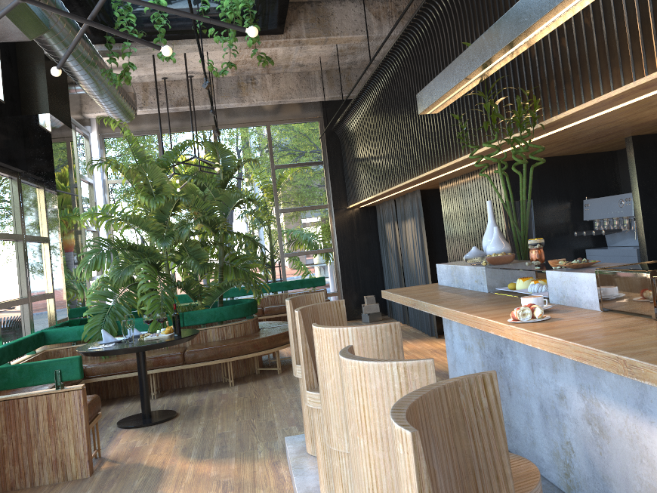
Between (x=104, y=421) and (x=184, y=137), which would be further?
(x=184, y=137)

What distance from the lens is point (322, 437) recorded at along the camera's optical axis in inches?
135

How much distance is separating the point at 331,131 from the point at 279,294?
10.1ft

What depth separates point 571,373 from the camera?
296cm

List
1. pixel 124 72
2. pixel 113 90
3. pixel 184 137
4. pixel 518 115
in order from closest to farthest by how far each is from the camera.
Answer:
1. pixel 518 115
2. pixel 124 72
3. pixel 113 90
4. pixel 184 137

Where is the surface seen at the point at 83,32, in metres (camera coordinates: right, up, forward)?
(-1.35, 1.19, 3.73)

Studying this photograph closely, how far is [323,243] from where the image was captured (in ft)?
40.8

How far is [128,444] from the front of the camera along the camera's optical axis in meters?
5.68

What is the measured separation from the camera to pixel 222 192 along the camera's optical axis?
8548 mm

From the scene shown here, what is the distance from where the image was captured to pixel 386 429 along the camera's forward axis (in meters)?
1.79

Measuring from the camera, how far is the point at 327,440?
8.97 ft

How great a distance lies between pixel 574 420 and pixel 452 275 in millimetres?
1661

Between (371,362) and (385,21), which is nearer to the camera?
(371,362)

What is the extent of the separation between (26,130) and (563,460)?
6856 mm

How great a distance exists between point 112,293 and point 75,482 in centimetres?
333

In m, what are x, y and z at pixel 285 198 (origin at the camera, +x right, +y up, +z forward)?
(-0.78, 0.89, 12.37)

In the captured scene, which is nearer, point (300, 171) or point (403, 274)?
point (403, 274)

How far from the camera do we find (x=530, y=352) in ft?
11.1

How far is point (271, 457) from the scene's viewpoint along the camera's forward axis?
4.82 meters

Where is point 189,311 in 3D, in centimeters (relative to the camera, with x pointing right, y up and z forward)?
(-160, -74, 790)

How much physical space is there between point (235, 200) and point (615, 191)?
4445 millimetres

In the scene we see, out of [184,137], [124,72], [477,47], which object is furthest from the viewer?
[184,137]

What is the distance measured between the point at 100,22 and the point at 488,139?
445 cm
